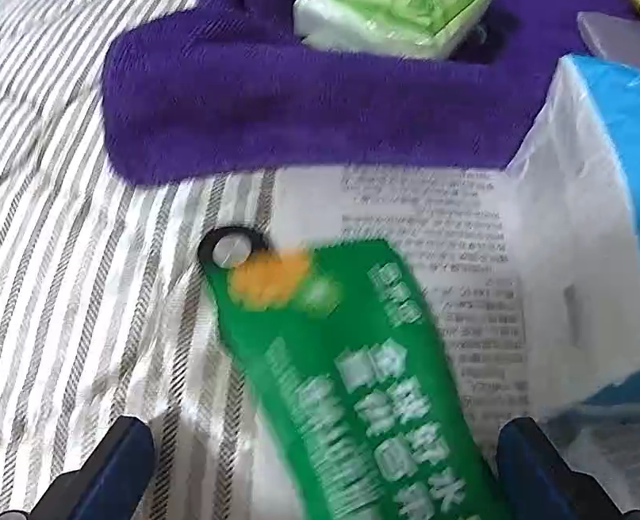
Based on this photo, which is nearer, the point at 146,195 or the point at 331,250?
the point at 331,250

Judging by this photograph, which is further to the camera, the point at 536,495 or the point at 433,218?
the point at 433,218

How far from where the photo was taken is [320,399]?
4.32 inches

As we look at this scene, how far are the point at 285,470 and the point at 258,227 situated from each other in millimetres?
72

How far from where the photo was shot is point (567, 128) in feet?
0.36

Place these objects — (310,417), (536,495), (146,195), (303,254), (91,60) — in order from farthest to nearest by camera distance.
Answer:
(91,60) → (146,195) → (303,254) → (310,417) → (536,495)

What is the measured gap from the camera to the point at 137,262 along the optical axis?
0.465ft

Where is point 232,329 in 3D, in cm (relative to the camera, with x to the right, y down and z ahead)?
(-2.2, 1.8, 12.2)

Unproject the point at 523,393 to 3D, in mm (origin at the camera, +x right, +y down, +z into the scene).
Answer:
(55, 35, 119)

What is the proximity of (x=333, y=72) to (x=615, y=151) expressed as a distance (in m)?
0.08

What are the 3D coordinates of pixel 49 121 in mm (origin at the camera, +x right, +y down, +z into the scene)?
(-115, -61, 180)

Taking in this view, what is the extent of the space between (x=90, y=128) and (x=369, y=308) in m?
0.13

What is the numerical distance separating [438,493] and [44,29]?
288 mm

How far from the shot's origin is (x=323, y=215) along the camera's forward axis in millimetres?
149

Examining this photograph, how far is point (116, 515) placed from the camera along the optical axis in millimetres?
83

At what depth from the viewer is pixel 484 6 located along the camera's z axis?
159 mm

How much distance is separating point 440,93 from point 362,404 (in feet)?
0.30

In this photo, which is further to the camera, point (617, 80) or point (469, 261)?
point (469, 261)

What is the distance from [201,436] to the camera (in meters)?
0.11

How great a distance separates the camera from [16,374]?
122mm

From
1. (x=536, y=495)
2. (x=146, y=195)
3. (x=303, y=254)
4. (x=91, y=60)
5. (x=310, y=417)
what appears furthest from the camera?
(x=91, y=60)

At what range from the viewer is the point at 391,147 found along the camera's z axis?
152 mm

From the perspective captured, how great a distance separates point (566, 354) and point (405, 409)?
1.59 inches
